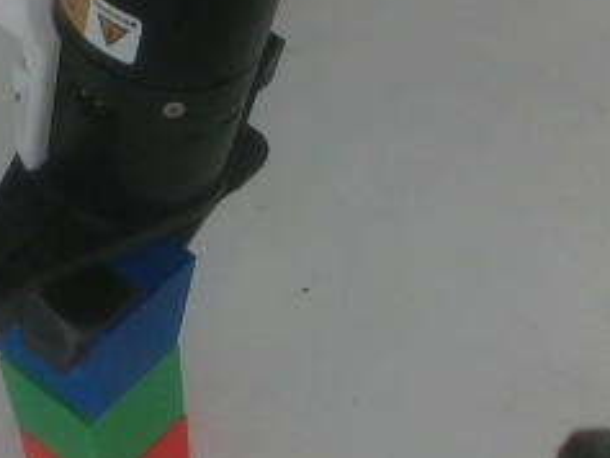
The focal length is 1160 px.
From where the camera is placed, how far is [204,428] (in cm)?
55.6

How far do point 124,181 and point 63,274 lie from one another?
3.4cm

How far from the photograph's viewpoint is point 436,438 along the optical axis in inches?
21.74

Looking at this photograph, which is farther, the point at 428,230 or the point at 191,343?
the point at 428,230

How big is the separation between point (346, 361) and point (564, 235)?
140mm

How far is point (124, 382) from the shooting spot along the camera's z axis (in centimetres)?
41.4

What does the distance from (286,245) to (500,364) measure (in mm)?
129

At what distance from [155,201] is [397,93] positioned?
0.408 meters

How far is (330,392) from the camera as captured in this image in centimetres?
56.9

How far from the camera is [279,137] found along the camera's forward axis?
689mm

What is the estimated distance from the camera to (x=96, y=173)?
0.308 metres

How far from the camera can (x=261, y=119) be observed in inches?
27.58

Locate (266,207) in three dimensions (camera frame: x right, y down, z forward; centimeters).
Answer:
(-2.2, -1.2, 65.3)

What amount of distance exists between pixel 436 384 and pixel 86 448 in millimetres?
197

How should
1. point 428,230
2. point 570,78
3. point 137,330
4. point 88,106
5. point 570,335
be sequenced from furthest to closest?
1. point 570,78
2. point 428,230
3. point 570,335
4. point 137,330
5. point 88,106

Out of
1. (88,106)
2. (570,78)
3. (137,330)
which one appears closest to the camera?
(88,106)

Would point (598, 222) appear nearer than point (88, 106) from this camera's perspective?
No

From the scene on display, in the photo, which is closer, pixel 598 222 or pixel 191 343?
pixel 191 343

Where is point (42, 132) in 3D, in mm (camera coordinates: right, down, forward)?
(-69, -26, 304)

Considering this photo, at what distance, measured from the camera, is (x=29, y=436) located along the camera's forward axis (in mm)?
477

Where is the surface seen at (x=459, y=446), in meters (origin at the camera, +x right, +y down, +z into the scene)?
(0.070, 0.100, 0.549)

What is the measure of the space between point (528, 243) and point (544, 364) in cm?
7.6

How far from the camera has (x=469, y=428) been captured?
1.822 feet
